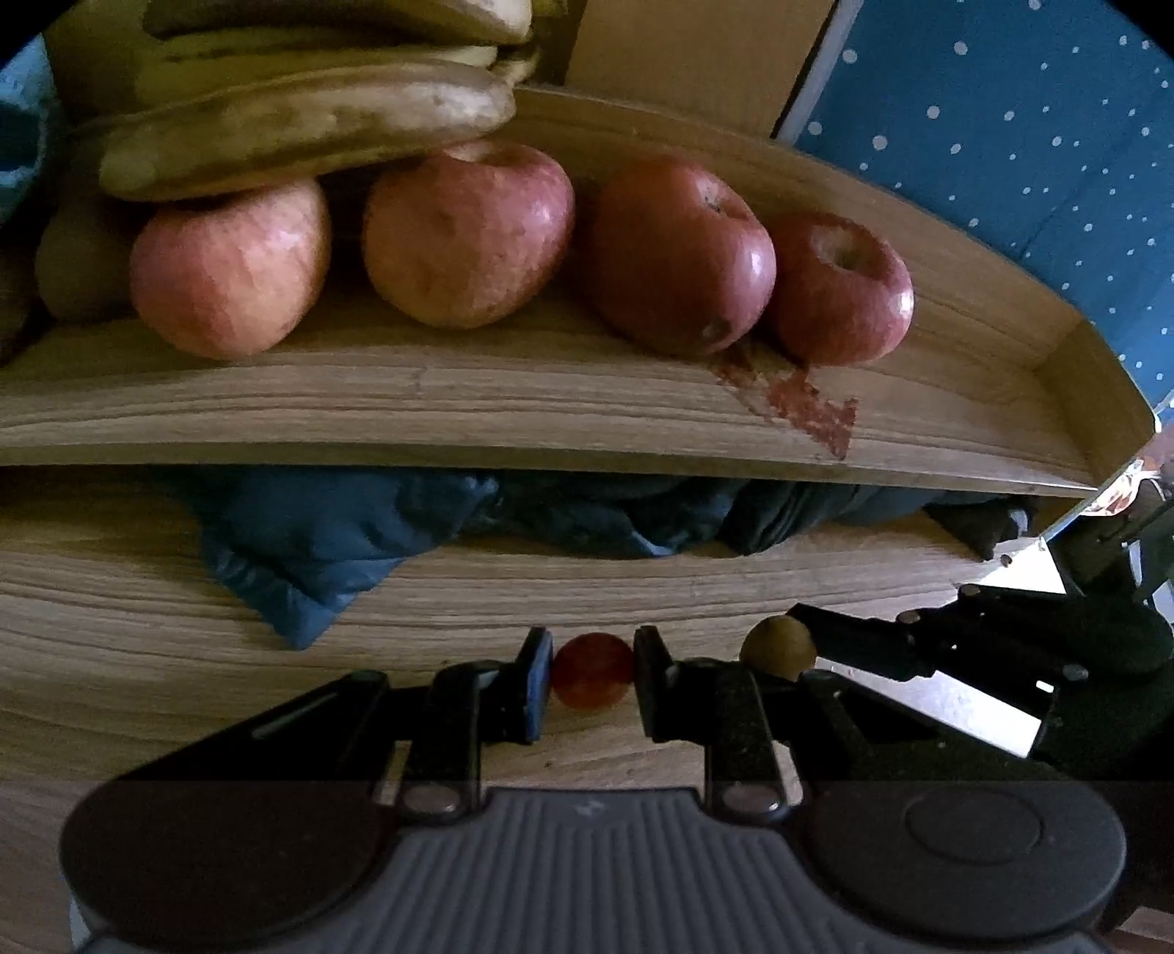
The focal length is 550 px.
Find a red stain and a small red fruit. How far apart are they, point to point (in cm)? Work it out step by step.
Red stain: pixel (808, 404), depth: about 19.3 cm
Small red fruit: pixel (591, 670), depth: about 14.2 cm
Offset across the image: about 11.6 cm
Depth offset = 19.3 - 14.2 = 5.1 cm
Distance = sqrt(offset across the image^2 + depth offset^2) = sqrt(11.6^2 + 5.1^2) = 12.7 cm
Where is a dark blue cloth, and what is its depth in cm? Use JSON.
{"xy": [331, 536], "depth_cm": 15.7}
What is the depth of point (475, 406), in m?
0.152
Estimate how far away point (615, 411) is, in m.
0.165
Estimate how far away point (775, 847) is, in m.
0.049
